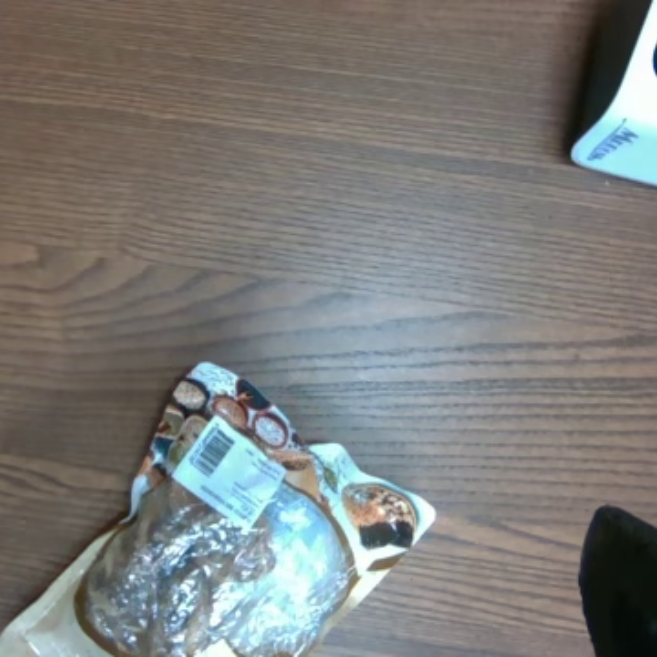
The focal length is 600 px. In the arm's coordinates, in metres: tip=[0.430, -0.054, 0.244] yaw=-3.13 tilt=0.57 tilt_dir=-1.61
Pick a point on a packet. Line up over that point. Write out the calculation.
Packet: pixel (261, 537)
Spot straight below the gripper: (246, 440)
Offset right in the picture ≈ 0.009 m
Offset up in the picture ≈ -0.050 m
Picture right, in the arm's axes = (cos(yaw), sin(yaw)) = (cos(-3.13), sin(-3.13)) = (-1.000, -0.012)
Picture up, in the arm's axes = (-sin(yaw), cos(yaw)) = (0.012, -1.000)
Move = offset right × picture right + offset up × picture up = 0.009 × (-1.000, -0.012) + (-0.050) × (0.012, -1.000) = (-0.010, 0.050) m
New position = tip + move = (0.430, -0.054) + (-0.010, 0.050) = (0.420, -0.004) m
Distance to move = √((-0.010)² + 0.050²) = 0.051 m
Lined up before moving (within 0.02 m)? 0.051 ≥ 0.02, so no
